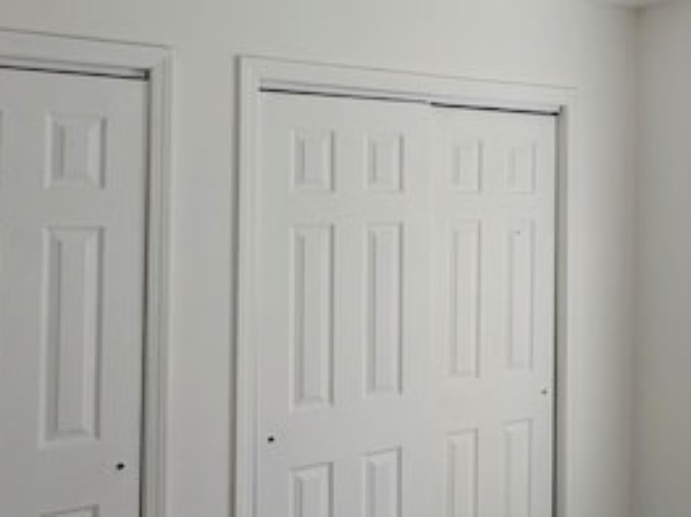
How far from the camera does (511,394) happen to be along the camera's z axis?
122 inches

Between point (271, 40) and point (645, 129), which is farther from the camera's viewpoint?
point (645, 129)

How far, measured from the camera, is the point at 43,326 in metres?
2.49

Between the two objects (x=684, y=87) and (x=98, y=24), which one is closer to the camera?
(x=98, y=24)

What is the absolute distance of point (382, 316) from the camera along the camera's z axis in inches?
112

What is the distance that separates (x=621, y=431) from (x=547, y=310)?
0.63 meters

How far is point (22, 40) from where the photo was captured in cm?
236

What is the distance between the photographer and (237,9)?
2.54m

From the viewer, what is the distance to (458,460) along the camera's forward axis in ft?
10.0

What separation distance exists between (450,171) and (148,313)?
1.11m

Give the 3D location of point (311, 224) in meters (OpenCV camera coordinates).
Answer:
(-0.09, -0.12, 2.72)

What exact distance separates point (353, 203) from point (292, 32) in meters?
0.59

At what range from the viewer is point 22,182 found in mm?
2425

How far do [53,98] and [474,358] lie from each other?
1634mm

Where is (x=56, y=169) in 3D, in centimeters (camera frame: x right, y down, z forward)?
(-77, -26, 246)

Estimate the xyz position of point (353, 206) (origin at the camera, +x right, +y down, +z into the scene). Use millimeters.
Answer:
(40, -181, 2760)

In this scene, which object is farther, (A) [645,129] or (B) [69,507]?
(A) [645,129]

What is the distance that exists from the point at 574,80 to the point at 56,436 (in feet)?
6.87

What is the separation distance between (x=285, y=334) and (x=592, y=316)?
4.09ft

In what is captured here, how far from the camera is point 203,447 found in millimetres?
2624

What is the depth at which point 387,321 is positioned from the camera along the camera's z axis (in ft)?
9.32
